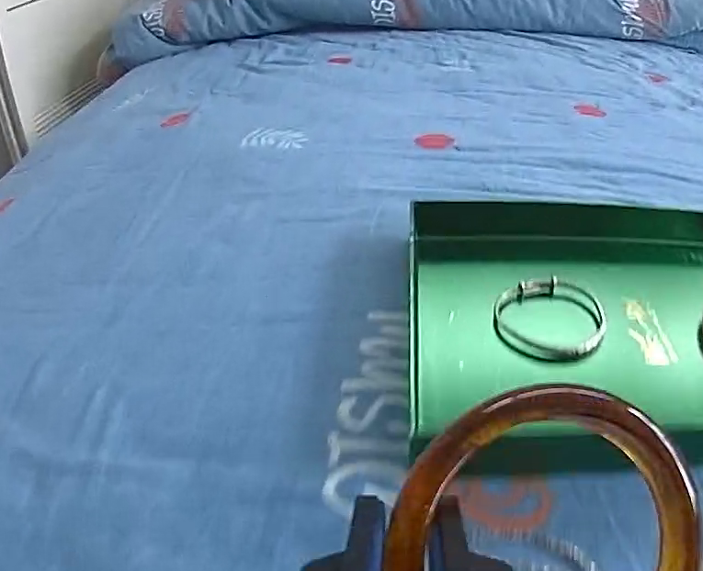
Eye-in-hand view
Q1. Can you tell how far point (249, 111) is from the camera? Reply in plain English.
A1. The range from the camera to point (249, 111) is 733 mm.

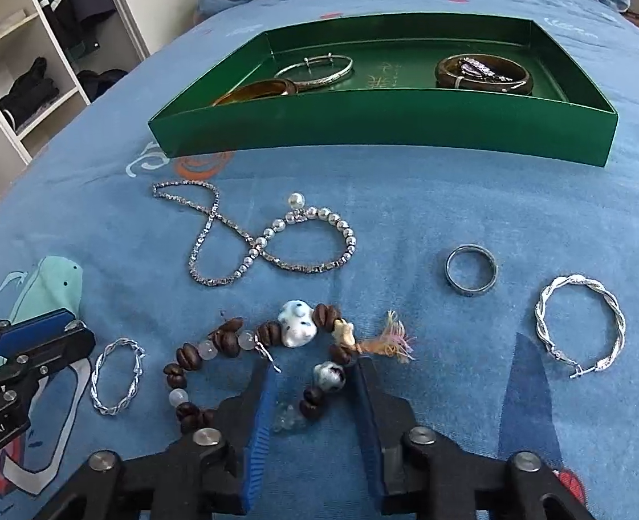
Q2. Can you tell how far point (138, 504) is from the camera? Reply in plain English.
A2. The range from the camera to point (138, 504) is 57 mm.

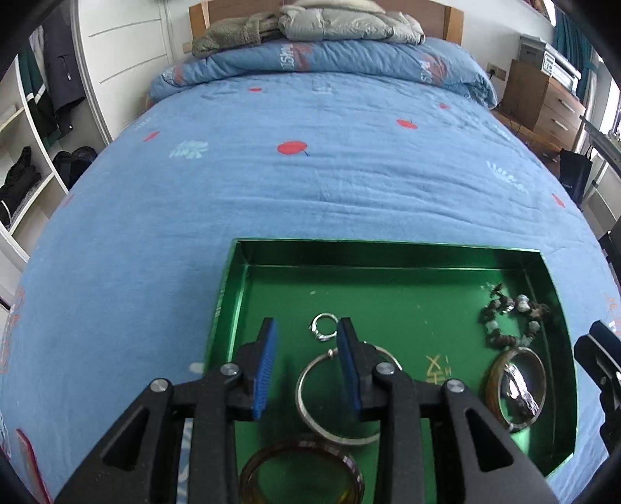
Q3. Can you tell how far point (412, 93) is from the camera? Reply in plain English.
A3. The range from the camera to point (412, 93) is 549 mm.

